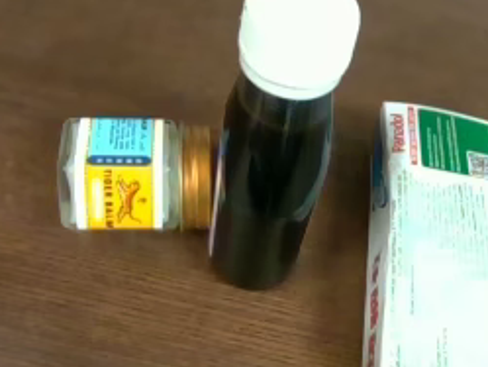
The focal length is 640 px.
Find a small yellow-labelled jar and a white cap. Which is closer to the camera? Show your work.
Small yellow-labelled jar: pixel (136, 161), depth: about 21.1 cm
White cap: pixel (302, 14), depth: about 16.0 cm
Compare the depths: 16.0 < 21.1
Closer to the camera: white cap
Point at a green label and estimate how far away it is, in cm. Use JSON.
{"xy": [459, 138], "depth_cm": 26.0}
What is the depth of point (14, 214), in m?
0.236
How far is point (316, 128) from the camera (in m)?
0.180
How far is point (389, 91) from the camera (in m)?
0.314
